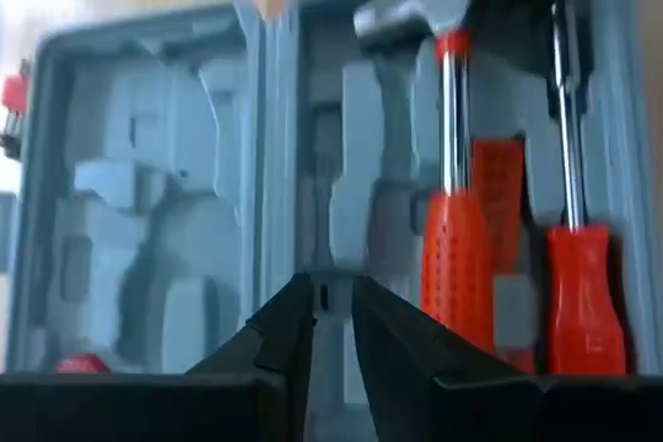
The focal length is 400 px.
If a finger tracing straight across the picture must touch the red-handled hammer @ (453, 233) before the red-handled screwdriver @ (582, 265), does it start from the left or right?
left
Does the right half of the photo contain more or less of the red-handled screwdriver @ (582, 265) than the left half?
more
